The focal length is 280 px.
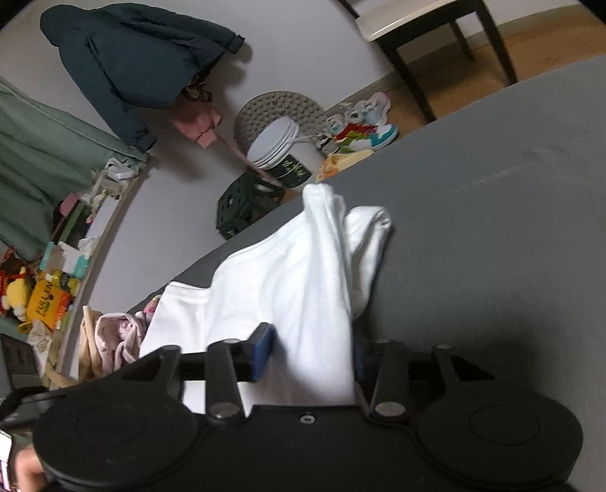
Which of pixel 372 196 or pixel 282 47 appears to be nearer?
pixel 372 196

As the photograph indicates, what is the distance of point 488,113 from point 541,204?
0.089 metres

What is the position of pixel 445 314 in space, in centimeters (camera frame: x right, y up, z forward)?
(7.2, -2.7, 13.5)

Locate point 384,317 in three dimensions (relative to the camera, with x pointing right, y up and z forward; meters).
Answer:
(0.044, -0.032, 0.160)

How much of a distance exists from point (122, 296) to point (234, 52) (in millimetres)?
1076

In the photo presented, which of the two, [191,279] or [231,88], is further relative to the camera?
[231,88]

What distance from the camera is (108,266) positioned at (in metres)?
0.820

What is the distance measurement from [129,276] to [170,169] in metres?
0.562

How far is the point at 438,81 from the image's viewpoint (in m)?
0.922

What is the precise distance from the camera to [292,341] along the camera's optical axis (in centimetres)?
12.1

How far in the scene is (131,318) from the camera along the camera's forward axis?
0.822 feet

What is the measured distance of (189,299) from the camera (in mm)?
222

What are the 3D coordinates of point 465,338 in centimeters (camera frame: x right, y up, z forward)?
(7.8, -3.8, 12.1)

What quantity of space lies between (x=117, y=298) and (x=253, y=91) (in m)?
1.096

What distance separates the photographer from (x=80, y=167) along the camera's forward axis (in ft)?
2.878

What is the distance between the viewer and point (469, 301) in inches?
5.05

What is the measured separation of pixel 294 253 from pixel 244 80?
132.9cm

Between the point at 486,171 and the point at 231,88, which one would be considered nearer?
the point at 486,171

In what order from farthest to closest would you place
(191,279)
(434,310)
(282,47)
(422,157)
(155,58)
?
(282,47)
(155,58)
(191,279)
(422,157)
(434,310)

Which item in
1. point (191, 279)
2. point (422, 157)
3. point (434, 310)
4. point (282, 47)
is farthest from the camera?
point (282, 47)

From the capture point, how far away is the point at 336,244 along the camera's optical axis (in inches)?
4.81

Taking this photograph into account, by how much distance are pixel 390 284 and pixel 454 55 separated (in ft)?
4.503

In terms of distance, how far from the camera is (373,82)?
1.115m
